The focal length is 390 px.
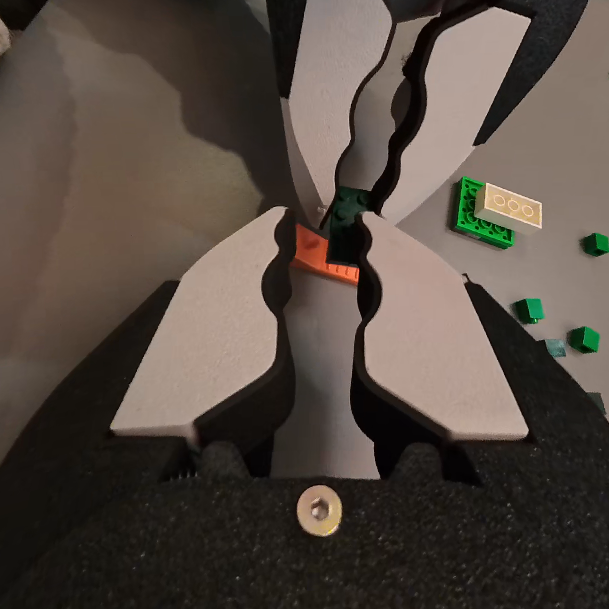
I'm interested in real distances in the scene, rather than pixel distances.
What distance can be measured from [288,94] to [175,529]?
115 millimetres

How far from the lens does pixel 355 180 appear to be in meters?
0.19

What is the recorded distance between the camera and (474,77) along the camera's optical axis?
0.362ft

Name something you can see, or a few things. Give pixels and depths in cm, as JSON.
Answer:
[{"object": "bright green plate", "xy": [467, 218], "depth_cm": 19.1}, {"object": "orange separator", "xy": [309, 252], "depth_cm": 17.0}, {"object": "dark green plate", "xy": [347, 197], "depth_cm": 14.6}]

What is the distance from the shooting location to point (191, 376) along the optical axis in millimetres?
75

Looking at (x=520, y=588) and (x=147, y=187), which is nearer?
(x=520, y=588)

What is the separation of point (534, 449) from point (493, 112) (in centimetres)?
10.5

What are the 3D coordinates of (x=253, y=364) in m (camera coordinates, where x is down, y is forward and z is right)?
(0.011, 0.076, -0.009)

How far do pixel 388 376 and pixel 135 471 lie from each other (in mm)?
43

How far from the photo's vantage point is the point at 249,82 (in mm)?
195

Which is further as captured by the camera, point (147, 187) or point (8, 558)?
point (147, 187)

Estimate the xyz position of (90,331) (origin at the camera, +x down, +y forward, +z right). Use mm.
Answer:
(8, 155, -81)

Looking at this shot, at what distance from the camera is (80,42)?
0.600 feet

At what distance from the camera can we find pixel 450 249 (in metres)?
0.19

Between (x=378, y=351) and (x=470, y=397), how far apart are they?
0.71 inches

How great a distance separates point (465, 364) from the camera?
0.246 feet

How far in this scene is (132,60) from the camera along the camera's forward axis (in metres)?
0.19
